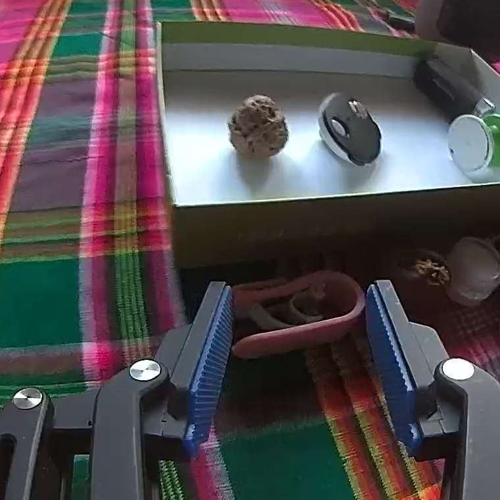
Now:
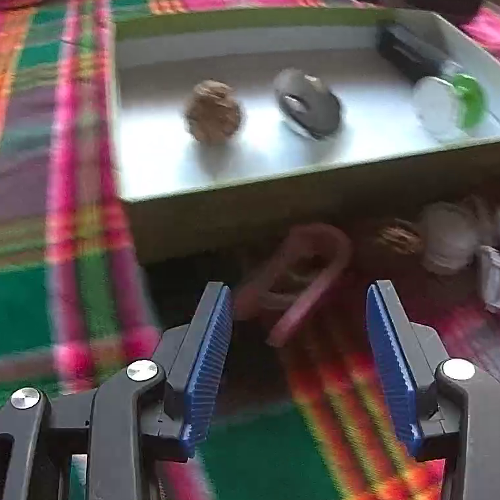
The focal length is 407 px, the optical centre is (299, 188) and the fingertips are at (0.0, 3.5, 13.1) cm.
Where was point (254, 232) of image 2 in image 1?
[293, 249]
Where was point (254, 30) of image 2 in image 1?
[298, 48]
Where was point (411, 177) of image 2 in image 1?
[442, 210]
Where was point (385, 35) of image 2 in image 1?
[422, 68]
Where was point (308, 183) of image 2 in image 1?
[346, 206]
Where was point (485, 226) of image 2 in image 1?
out of view
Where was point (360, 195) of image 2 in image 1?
[394, 223]
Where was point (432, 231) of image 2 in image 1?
[460, 264]
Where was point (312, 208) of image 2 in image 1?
[349, 231]
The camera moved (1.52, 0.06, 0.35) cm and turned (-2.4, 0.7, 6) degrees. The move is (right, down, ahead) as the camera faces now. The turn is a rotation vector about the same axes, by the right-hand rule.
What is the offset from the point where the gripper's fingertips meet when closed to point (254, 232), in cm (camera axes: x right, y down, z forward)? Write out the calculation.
In image 1: (293, 249)
Lens distortion: small
Corrected for the turn = (293, 249) rotated by (2.4, -0.7, -6) degrees = (294, 232)
Parallax in x = 294 - 254 = 40 px
Pixels from centre = 294 - 299 = -5 px
Depth = (focal length * move right - pixels from centre * move ahead) / parallax = (407 * 1.52 - (-5) * 0.35) / 40 = (618.64 - (-1.75)) / 40 = 620.39 / 40 = 15.5 cm
Right of the camera = (x - centre x) * depth / focal length = (254 - 299) * 15.5 / 407 = -1.7 cm
Down from the camera = (y - centre y) * depth / focal length = (232 - 188) * 15.5 / 407 = 1.7 cm
Offset = (right, down, depth) - fingertips = (-1.7, 1.7, 15.5) - (0.0, 3.5, 13.1) = (-1.7, -1.8, 2.4) cm
Would closing now pinch that exact spot? no
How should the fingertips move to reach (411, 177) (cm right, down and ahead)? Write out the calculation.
In image 1: (442, 210)
Lens distortion: too large to triangulate
Estimated depth ≈ 16.7 cm
Right of the camera = (x - centre x) * depth / focal length = (411 - 299) * 16.7 / 407 = 4.6 cm
Down from the camera = (y - centre y) * depth / focal length = (177 - 188) * 16.7 / 407 = -0.5 cm
Offset = (right, down, depth) - fingertips = (4.6, -0.5, 16.7) - (0.0, 3.5, 13.1) = (4.6, -4.0, 3.6) cm
Would closing now pinch that exact spot? no
